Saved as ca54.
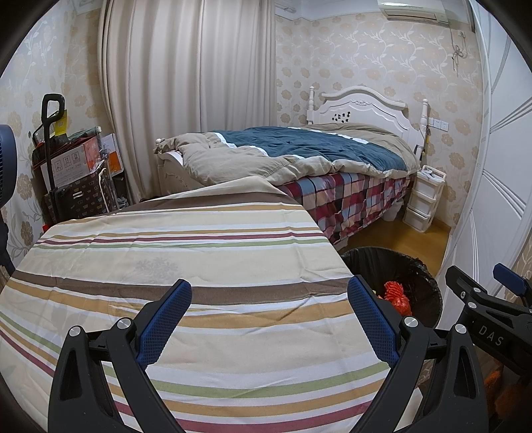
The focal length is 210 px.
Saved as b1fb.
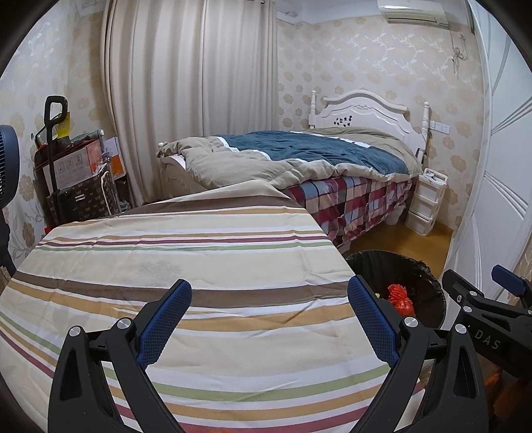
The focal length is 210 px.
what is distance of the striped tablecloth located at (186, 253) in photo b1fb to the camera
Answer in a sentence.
The striped tablecloth located at (186, 253) in photo b1fb sits about 0.329 meters away.
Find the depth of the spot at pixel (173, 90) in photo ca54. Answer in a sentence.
It's roughly 1.531 meters from the lens.
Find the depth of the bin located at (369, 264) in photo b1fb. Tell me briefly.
0.447 meters from the camera.
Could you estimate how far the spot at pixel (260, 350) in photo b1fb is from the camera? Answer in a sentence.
The spot at pixel (260, 350) in photo b1fb sits about 0.189 meters away.
